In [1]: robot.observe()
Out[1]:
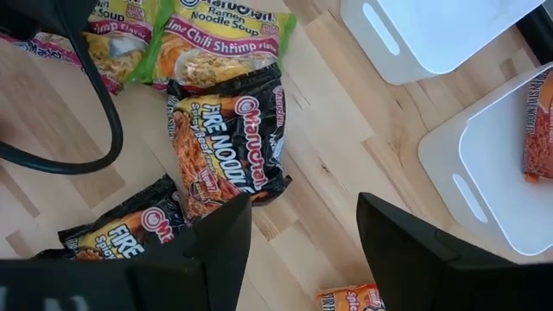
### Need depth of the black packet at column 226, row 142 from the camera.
269 mm

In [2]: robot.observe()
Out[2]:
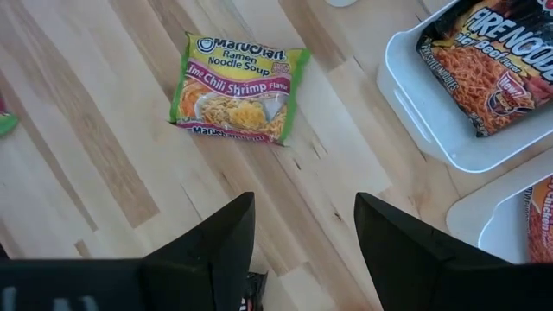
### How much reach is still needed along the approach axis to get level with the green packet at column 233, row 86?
211 mm

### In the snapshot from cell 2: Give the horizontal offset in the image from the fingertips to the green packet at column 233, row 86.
60 mm to the left

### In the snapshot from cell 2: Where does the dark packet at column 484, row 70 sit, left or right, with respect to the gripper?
Right

